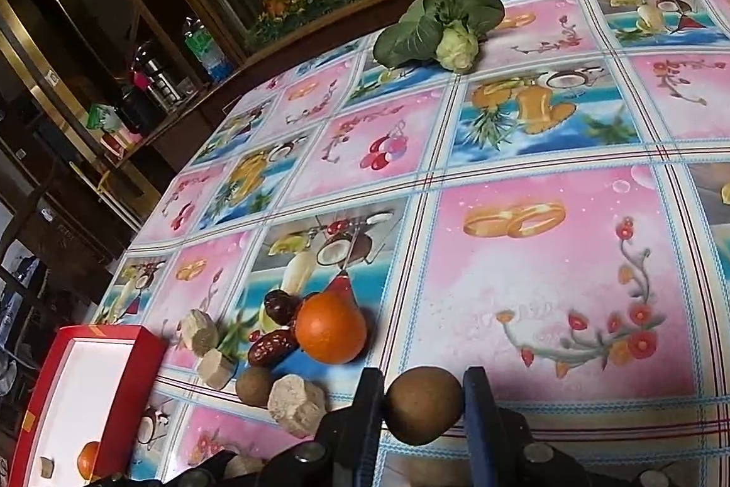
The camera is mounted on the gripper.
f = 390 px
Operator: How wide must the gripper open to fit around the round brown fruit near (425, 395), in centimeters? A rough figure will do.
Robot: 3 cm
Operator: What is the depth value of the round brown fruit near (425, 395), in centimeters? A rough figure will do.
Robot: 11 cm
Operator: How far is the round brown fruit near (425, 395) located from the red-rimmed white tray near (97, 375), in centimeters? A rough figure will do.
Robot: 37 cm
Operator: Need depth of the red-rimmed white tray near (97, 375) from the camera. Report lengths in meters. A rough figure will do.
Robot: 0.28 m
